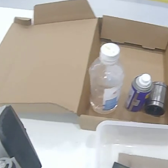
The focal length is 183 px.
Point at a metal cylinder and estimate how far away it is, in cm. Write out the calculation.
Location: (155, 97)
Endpoints: (153, 115), (160, 82)
Apparent span = √((160 − 153)² + (115 − 82)²) = 34 px
Physical span ≈ 8.3 cm
Depth = focal length × physical span / apparent span = 183 × 8.3 / 34 = 44.7 cm
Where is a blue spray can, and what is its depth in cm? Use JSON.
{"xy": [140, 93], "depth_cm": 38.0}
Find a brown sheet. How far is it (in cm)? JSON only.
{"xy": [143, 165], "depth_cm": 39.3}
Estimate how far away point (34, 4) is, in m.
1.940
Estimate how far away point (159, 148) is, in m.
0.415
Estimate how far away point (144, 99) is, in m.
0.404
